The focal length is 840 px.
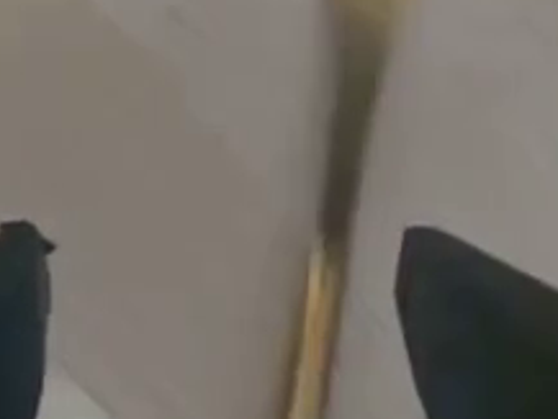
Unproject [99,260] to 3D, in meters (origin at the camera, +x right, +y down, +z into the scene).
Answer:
(-0.031, 0.009, 0.140)

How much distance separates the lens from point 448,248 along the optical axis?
0.104m

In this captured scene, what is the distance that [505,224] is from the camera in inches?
5.78

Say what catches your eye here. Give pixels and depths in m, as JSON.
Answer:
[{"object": "gold utensil", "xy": [356, 86], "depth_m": 0.134}]

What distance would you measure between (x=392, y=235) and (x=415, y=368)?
4.1 cm

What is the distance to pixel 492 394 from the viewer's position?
89 millimetres

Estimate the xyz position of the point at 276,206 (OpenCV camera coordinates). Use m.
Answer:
(-0.001, -0.001, 0.140)

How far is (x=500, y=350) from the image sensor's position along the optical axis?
0.087 meters

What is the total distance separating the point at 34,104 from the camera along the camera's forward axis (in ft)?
0.419

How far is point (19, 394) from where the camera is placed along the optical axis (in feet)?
0.302

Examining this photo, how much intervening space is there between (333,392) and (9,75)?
7.9cm

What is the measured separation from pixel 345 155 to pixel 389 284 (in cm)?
2.4

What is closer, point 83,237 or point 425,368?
point 425,368

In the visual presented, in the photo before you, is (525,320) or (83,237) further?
(83,237)

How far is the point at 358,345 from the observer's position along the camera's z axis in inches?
5.96

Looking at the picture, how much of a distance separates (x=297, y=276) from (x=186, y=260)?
0.019 m

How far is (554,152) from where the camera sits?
0.472 ft
